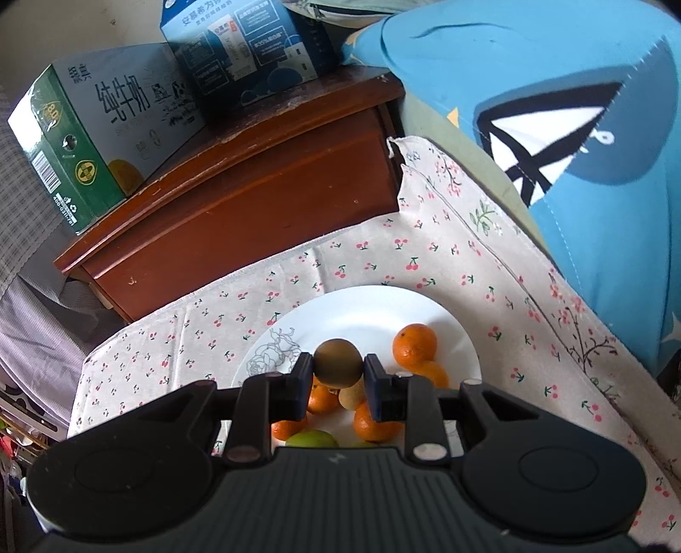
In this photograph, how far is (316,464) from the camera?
0.177 ft

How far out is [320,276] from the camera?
34.1cm

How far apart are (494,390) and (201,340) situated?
1.083ft

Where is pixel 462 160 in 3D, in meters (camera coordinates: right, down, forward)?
(0.093, -0.092, 0.206)

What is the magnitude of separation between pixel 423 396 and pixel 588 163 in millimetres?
111

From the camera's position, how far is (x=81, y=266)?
33.9cm

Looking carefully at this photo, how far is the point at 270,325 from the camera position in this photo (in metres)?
0.32

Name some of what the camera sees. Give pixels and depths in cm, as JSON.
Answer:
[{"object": "blue cushion", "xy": [553, 106], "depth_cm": 9.4}, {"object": "plate", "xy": [365, 306], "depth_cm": 28.0}, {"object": "dark red-brown wooden cabinet", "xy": [255, 204], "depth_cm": 33.9}, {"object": "gripped kiwi", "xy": [338, 363], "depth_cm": 13.7}, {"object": "cherry-print cloth", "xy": [447, 264], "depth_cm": 28.6}]

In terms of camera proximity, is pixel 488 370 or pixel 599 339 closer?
pixel 599 339

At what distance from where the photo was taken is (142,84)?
321 millimetres

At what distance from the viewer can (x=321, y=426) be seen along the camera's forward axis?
0.22 meters

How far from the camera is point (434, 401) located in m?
0.08

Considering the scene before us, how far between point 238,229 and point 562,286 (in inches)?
12.94

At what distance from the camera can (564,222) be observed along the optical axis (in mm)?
118

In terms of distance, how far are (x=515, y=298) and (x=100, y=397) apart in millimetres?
504

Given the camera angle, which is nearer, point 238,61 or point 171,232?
point 171,232

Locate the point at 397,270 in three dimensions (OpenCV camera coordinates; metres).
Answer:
(0.061, -0.016, 0.311)

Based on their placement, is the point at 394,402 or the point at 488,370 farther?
the point at 488,370
